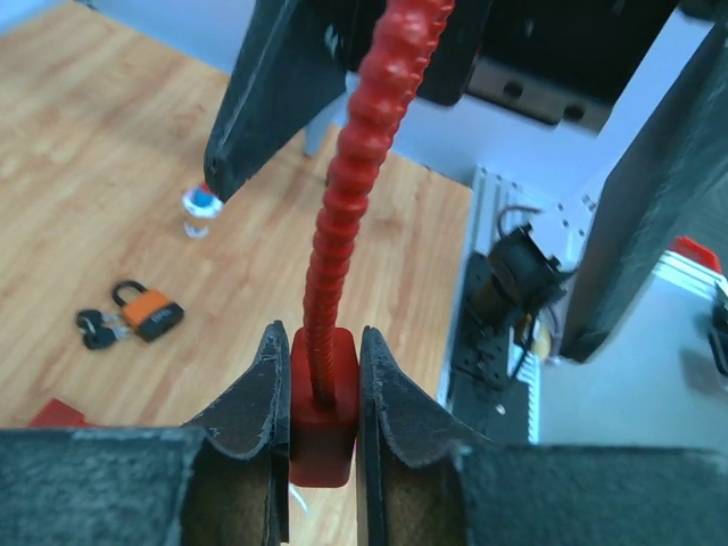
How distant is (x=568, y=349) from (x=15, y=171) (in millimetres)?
620

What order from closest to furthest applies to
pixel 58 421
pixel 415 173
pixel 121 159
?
pixel 58 421
pixel 121 159
pixel 415 173

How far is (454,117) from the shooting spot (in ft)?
2.64

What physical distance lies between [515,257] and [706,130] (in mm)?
467

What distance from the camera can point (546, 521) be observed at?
32mm

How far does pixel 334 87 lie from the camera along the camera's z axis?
15.7cm

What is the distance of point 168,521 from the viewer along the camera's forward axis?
3.5 centimetres

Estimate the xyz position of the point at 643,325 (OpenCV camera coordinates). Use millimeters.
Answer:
(418, 80, 758)

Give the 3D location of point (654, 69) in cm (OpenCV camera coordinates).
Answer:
(38.9, -27.3, 68.1)

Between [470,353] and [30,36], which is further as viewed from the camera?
[30,36]

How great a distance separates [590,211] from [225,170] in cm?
46.2

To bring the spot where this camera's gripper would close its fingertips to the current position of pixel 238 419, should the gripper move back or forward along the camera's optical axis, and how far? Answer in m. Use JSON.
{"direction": "back", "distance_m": 0.070}

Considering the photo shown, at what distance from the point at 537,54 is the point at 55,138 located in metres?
0.61

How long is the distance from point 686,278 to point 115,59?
3.252 ft

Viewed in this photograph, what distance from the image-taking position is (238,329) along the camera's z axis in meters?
0.51

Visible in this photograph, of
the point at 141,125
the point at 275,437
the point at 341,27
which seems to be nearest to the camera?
the point at 275,437

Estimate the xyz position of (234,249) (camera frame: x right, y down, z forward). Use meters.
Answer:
(-0.153, -0.027, 0.573)

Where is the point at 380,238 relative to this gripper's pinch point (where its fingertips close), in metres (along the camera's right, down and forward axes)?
(0.031, -0.066, 0.524)

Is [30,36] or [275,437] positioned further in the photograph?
[30,36]

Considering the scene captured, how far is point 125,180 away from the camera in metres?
0.57

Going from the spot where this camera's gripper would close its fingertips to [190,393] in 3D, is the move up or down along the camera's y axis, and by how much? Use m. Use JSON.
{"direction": "down", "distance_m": 0.095}

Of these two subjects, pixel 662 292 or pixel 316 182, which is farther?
pixel 662 292

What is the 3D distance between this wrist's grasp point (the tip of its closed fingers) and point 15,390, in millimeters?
394

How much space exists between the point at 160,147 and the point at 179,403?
0.35 meters

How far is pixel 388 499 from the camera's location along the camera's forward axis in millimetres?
69

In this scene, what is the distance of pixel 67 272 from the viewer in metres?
0.48

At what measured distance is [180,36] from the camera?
2.600 ft
